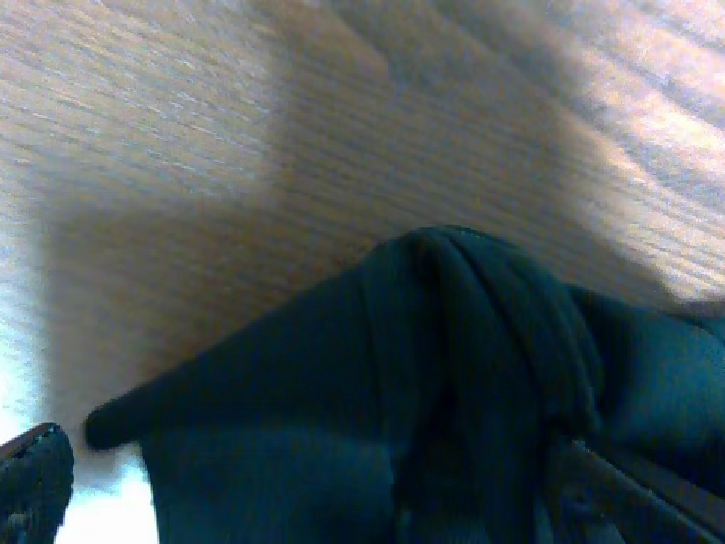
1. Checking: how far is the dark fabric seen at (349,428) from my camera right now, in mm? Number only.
111
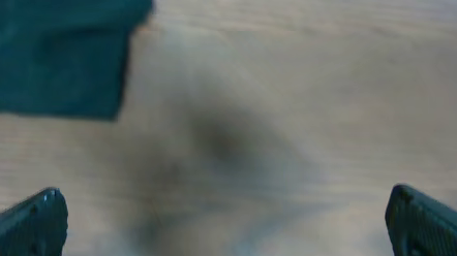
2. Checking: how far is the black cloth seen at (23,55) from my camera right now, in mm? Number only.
285
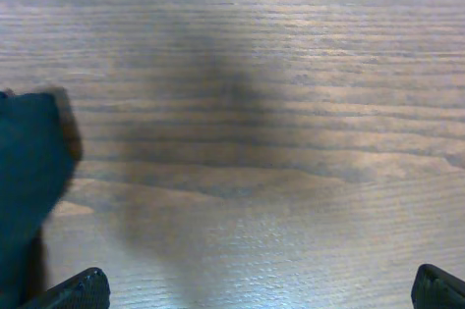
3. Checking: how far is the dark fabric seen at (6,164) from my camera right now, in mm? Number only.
164
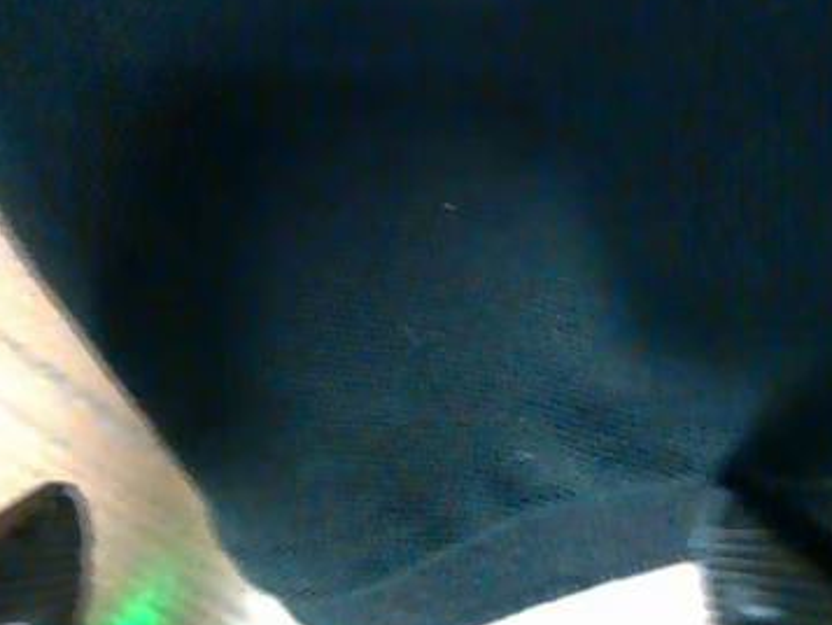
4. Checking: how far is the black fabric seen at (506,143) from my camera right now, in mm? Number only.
84
